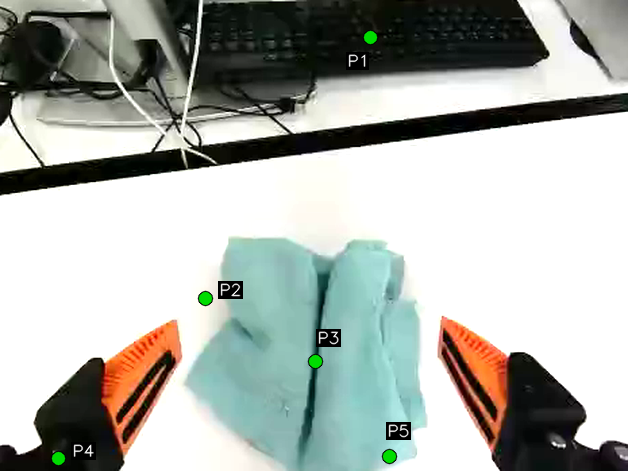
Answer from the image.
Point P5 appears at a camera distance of 10.2 in.
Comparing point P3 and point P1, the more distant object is point P1.
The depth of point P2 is 12.5 in.
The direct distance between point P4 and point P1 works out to 18.7 in.
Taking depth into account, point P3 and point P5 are 3.9 in apart.
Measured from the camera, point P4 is 3.7 in away.
